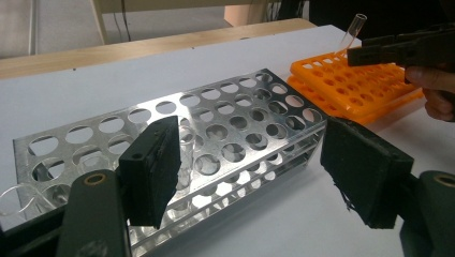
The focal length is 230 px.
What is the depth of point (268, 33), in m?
0.576
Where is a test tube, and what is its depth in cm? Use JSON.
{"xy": [358, 19], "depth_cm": 31.9}
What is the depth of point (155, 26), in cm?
205.5
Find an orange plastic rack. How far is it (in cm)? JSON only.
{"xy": [357, 93], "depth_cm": 30.6}
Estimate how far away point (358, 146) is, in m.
0.082
